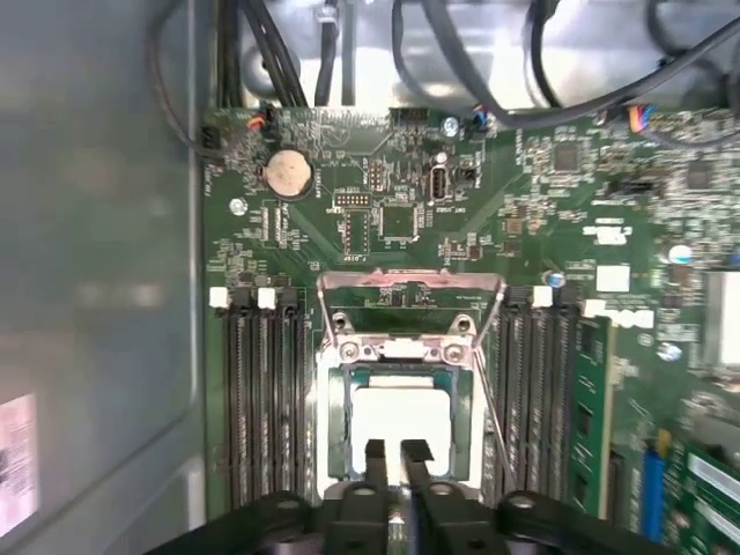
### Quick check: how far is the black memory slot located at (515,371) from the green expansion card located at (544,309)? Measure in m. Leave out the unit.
0.031

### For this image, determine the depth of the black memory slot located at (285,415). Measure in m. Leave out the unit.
0.215

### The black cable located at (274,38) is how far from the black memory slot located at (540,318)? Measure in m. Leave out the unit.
0.179

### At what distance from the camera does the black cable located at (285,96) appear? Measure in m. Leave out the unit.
0.218

